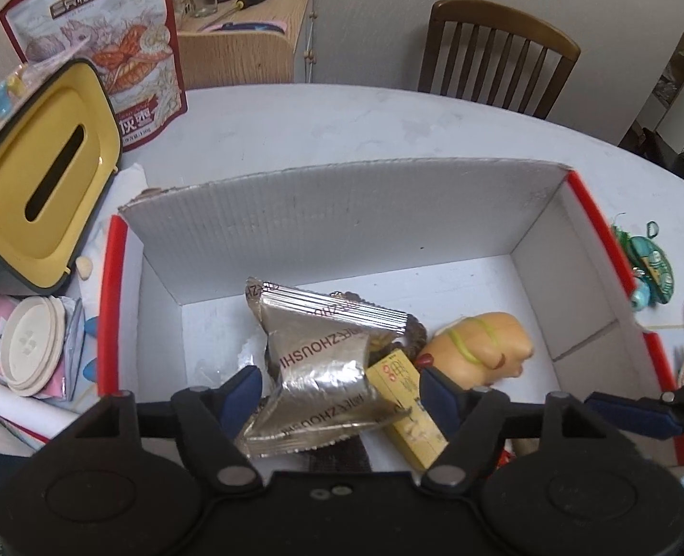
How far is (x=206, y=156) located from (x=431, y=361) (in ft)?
0.92

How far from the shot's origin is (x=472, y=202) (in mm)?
211

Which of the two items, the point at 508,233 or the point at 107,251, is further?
the point at 508,233

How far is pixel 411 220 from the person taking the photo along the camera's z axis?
21.7 cm

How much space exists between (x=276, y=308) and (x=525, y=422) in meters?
0.14

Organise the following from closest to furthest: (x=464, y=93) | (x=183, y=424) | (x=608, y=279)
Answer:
(x=183, y=424)
(x=608, y=279)
(x=464, y=93)

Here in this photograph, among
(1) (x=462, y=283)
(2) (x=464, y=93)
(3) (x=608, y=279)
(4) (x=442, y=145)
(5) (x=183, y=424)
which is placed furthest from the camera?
(2) (x=464, y=93)

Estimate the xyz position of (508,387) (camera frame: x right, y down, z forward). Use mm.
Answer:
(118, 77, 225)

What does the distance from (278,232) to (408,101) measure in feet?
0.94

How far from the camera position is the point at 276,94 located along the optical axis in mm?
378

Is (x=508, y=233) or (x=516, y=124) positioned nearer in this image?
(x=508, y=233)

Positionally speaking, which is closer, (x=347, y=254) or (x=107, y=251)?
(x=107, y=251)

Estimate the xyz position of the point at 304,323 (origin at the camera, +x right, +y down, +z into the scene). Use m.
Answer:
(-0.020, 0.024, 0.186)

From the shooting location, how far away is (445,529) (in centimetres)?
4.5

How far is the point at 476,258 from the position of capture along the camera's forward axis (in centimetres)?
27.6

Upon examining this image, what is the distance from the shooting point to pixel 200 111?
35.8cm

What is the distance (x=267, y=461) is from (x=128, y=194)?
262mm

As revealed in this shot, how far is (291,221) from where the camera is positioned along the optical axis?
19.3 cm

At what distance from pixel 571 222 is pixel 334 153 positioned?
22.1 cm

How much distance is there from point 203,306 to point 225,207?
0.315 feet

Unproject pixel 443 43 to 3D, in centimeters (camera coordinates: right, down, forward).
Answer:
(26.9, -62.9, 77.8)

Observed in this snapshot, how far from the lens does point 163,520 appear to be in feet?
0.14

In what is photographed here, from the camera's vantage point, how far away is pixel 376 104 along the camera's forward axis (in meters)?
0.38
